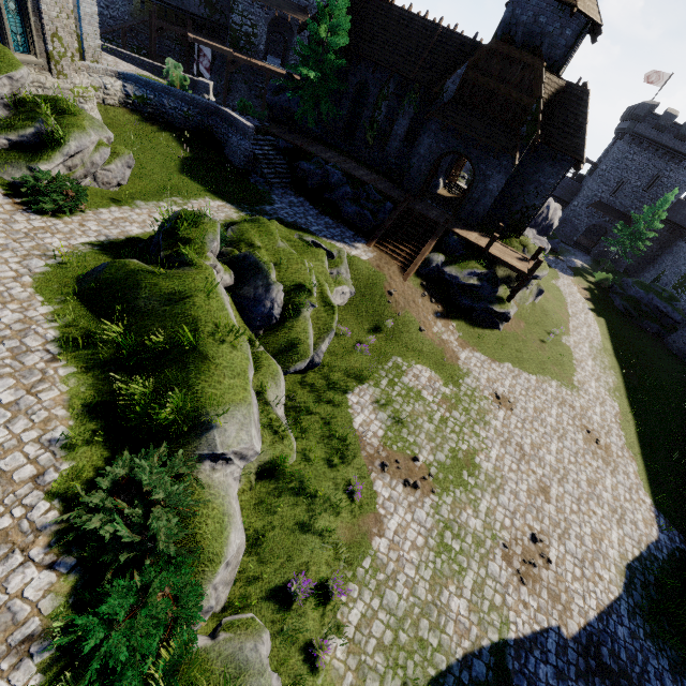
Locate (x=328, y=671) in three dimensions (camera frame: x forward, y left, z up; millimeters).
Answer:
(7902, 333, -7569)

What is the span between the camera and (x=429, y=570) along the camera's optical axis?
1043cm

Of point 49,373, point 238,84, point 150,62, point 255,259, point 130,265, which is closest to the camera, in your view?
point 49,373

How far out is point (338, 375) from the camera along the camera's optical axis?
15.1 metres

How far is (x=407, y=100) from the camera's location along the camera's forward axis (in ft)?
80.1

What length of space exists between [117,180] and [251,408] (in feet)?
44.4

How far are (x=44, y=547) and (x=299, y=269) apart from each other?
1187 centimetres

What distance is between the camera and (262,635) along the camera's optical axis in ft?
22.1

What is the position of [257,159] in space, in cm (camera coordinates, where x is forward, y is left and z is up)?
(2223, 552, 1192)

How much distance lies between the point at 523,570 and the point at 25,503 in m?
13.8

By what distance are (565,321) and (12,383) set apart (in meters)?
33.0

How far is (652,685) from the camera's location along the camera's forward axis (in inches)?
415

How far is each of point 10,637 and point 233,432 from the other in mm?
4519

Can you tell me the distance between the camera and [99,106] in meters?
20.0

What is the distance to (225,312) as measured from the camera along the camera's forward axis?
10.2 m

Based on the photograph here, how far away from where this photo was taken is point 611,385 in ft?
76.0

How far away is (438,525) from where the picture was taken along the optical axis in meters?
11.6

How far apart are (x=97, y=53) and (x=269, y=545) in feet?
92.7

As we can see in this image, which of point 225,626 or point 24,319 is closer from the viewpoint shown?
point 225,626

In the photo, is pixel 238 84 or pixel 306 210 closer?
pixel 306 210

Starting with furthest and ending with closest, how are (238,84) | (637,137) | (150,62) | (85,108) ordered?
1. (637,137)
2. (238,84)
3. (150,62)
4. (85,108)

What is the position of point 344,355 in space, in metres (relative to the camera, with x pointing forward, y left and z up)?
(16.08, -0.08, -0.58)

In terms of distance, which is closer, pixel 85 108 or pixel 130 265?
pixel 130 265
